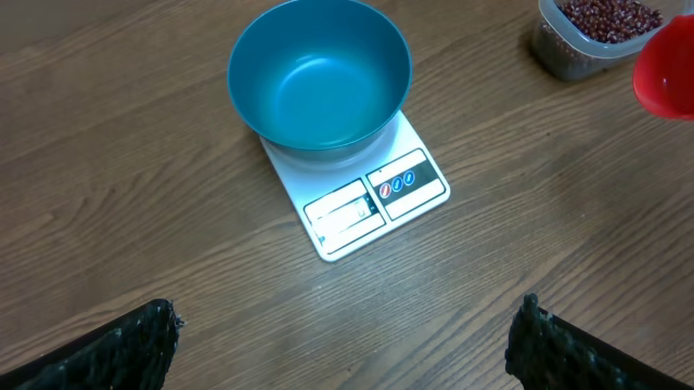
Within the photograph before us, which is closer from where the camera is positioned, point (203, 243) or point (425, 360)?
point (425, 360)

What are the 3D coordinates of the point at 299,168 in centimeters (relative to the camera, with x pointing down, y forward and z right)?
(-2.9, 36.9, -5.0)

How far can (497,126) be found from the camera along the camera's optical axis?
410 millimetres

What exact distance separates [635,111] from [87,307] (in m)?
0.644

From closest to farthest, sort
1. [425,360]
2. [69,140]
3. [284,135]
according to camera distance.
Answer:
[425,360]
[284,135]
[69,140]

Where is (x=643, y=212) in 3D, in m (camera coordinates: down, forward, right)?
(0.018, 0.372, 0.316)

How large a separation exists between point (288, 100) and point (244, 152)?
0.266ft

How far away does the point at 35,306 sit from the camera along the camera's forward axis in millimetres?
353

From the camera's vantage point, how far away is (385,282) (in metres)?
0.354

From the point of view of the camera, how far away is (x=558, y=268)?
13.97 inches

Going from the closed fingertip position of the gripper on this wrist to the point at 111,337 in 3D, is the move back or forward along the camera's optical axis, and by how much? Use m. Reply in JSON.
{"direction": "back", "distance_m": 0.025}

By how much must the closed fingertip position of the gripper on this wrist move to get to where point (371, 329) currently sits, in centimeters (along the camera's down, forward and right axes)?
(9.6, 24.4, 2.4)

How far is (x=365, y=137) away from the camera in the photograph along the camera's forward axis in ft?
0.959

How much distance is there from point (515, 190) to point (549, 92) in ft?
0.458

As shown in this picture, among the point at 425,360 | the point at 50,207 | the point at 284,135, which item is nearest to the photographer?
the point at 425,360

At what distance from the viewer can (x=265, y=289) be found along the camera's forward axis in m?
0.354

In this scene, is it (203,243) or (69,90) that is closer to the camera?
(203,243)

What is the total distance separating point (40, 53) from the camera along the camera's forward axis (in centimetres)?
46.3

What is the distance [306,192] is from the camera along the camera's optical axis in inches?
14.28

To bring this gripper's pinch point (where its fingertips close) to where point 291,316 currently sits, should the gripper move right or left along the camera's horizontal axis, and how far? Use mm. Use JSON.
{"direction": "left", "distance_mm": 54}

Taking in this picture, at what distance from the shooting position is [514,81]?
0.430 metres

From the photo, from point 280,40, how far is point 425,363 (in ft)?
1.143

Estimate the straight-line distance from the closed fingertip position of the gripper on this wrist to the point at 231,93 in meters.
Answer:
0.264

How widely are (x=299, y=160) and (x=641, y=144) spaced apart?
1.270 ft

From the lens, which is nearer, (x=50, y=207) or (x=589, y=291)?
(x=589, y=291)

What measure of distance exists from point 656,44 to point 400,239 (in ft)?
0.825

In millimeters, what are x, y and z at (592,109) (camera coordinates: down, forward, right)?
(-102, 415, 291)
